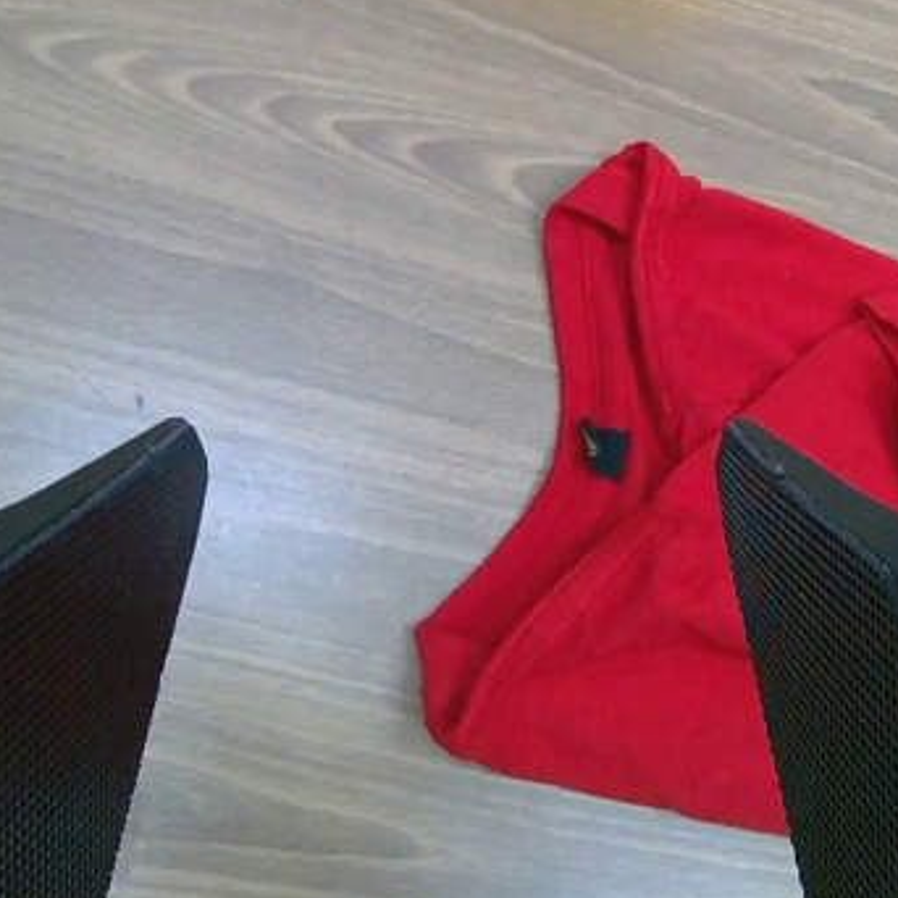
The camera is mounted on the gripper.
- Is the part of the red cloth seen at [586, 668] lost if only the left half of the frame is kept?
1. yes
2. no
- 1
- To slide the red cloth seen at [586, 668] away from the centre of the photo, which side of it should I push, right or left?
1. right
2. left
- 2
